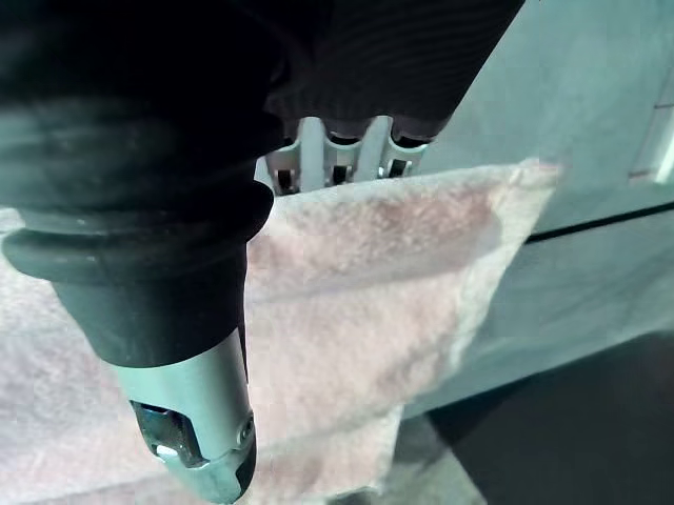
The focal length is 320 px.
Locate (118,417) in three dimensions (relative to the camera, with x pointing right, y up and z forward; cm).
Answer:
(-13.8, -9.9, 20.6)

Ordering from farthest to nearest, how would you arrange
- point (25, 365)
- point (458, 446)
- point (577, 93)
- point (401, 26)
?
point (458, 446) > point (577, 93) > point (25, 365) > point (401, 26)

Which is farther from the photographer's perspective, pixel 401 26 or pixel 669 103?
pixel 669 103

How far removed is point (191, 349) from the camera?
0.224 feet

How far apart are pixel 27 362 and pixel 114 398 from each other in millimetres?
51

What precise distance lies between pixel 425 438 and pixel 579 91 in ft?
1.268

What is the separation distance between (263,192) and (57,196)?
0.034 m

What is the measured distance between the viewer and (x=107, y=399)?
0.647 ft

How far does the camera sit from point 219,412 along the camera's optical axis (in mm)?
81

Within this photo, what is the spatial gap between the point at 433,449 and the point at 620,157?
0.373m

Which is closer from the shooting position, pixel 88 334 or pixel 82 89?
pixel 82 89

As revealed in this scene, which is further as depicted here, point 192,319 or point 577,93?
point 577,93

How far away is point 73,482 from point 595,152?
20.04 inches

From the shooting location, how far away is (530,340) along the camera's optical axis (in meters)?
0.433

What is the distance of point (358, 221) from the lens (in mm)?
218

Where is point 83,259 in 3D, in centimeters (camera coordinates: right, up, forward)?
(-4.0, 0.1, 5.1)

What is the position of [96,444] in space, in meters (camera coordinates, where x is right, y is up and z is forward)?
(-0.156, -0.120, 0.210)

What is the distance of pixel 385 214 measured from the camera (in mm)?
223

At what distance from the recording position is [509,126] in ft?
0.839

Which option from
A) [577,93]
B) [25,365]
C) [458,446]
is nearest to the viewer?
[25,365]

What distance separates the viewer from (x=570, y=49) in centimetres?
24.1

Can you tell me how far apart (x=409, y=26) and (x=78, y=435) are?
0.276m

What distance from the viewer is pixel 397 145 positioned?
0.416 ft
